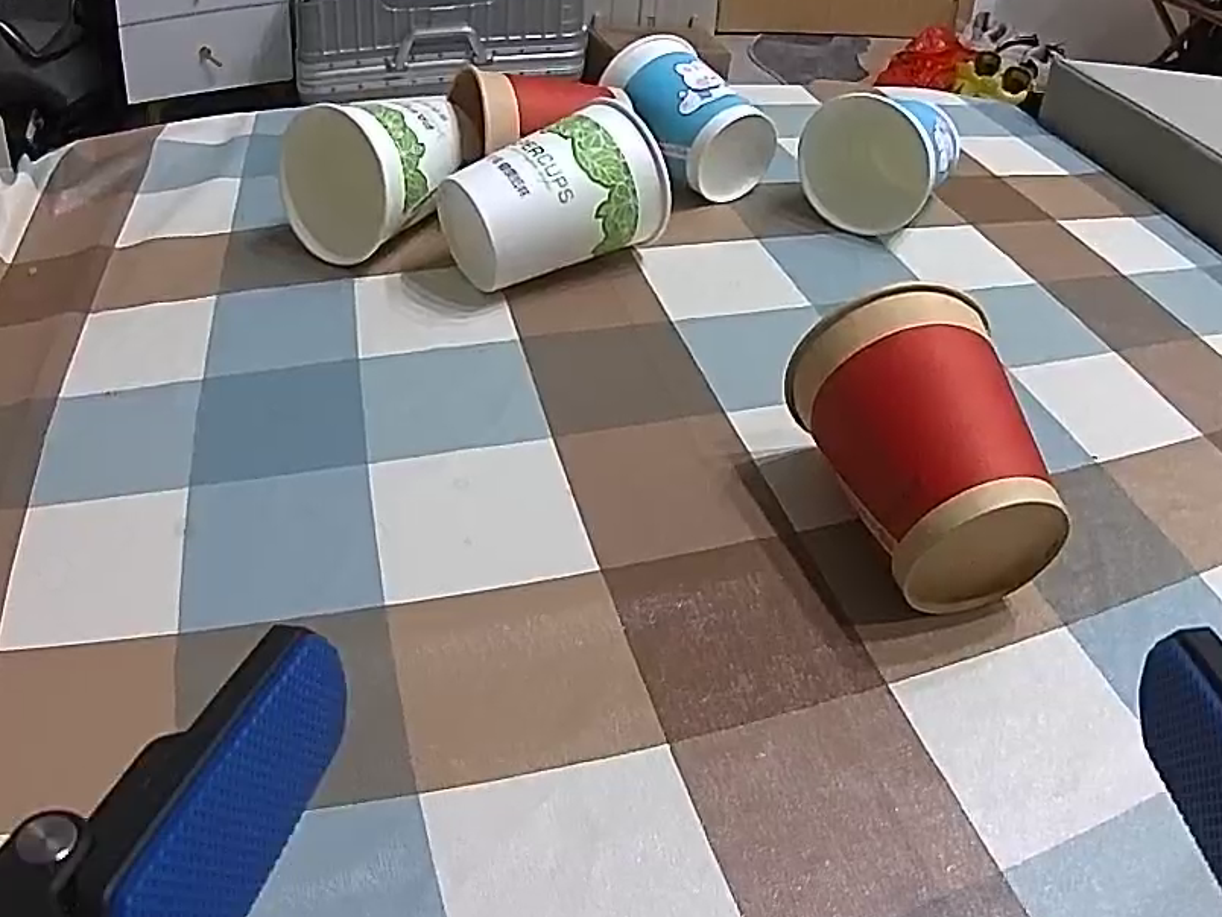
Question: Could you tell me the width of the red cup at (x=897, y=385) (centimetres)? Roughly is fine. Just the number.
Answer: 6

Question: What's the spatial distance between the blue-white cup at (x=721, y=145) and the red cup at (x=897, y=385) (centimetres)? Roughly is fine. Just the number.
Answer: 23

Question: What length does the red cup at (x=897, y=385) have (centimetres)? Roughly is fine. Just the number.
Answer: 10

